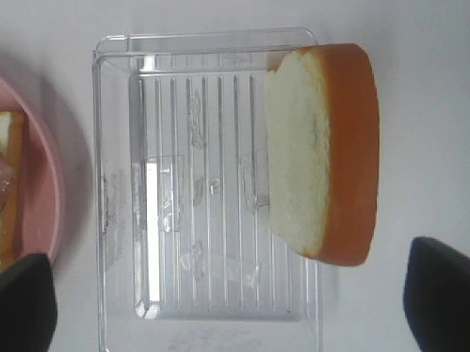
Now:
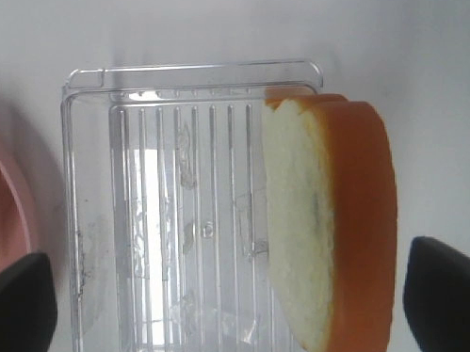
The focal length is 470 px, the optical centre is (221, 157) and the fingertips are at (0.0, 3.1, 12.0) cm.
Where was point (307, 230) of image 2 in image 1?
[306, 149]
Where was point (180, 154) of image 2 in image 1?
[191, 119]
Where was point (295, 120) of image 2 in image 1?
[295, 65]
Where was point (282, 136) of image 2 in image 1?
[283, 87]
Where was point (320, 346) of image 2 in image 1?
[319, 237]
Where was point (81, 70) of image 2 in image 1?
[108, 37]
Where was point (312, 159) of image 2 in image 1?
[310, 88]
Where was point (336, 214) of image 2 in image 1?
[332, 120]
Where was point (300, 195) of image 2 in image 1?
[300, 124]
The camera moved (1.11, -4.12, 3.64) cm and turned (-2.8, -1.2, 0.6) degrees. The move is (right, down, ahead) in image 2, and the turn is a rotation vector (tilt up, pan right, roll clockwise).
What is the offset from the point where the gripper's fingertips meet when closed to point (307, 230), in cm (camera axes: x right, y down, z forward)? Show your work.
Same point in image 1: (306, 149)
Lens distortion: small
With the camera's turn undone = (306, 149) rotated by (2.8, 1.2, -0.6) degrees = (316, 125)
Shift in y = 125 − 230 = -105 px
Pixels from centre = 125 − 157 = -32 px
Depth = (focal length × move down − pixels from centre × move ahead) ÷ shift = (470 × (-4.12) − (-32) × 3.64) ÷ (-105) = (-1936.4 − (-116.48)) ÷ (-105) = -1819.92 ÷ (-105) = 17.3 cm
Right of the camera = (x − centre x) × depth ÷ focal length = (307 − 221) × 17.3 ÷ 470 = 3.2 cm
Down from the camera = (y − centre y) × depth ÷ focal length = (230 − 157) × 17.3 ÷ 470 = 2.7 cm
From the fingertips = (right, down, depth) − fingertips = (3.2, 2.7, 17.3) − (0.0, 3.1, 12.0) = (3.2, -0.4, 5.3) cm
Would closing now pinch that exact spot? no
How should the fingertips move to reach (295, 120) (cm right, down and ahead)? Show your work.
Same point in image 1: (295, 65)
Lens distortion: small
With the camera's turn undone = (295, 65) rotated by (2.8, 1.2, -0.6) degrees = (305, 40)
Shift in y = 40 − 120 = -80 px
Pixels from centre = 40 − 157 = -117 px
Depth = (focal length × move down − pixels from centre × move ahead) ÷ shift = (470 × (-4.12) − (-117) × 3.64) ÷ (-80) = (-1936.4 − (-425.88)) ÷ (-80) = -1510.52 ÷ (-80) = 18.9 cm
Right of the camera = (x − centre x) × depth ÷ focal length = (295 − 221) × 18.9 ÷ 470 = 3.0 cm
Down from the camera = (y − centre y) × depth ÷ focal length = (120 − 157) × 18.9 ÷ 470 = -1.5 cm
From the fingertips = (right, down, depth) − fingertips = (3.0, -1.5, 18.9) − (0.0, 3.1, 12.0) = (3.0, -4.6, 6.9) cm
Would closing now pinch that exact spot? no
